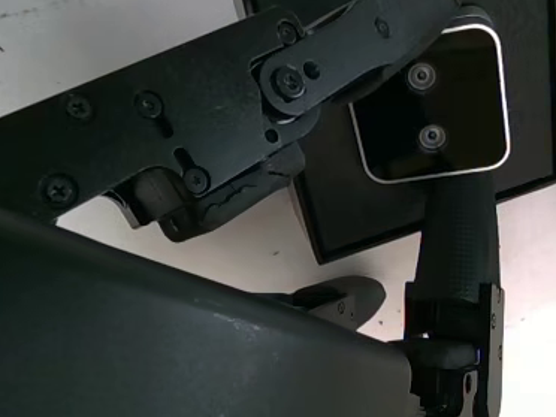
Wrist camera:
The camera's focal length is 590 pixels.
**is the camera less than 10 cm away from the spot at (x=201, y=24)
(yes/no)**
no

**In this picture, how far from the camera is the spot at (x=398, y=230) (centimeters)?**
approx. 18.4 cm

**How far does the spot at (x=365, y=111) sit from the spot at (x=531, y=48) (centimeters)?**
approx. 5.4 cm

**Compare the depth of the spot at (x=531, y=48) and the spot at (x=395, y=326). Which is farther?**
the spot at (x=395, y=326)

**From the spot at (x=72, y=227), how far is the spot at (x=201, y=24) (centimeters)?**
approx. 8.0 cm

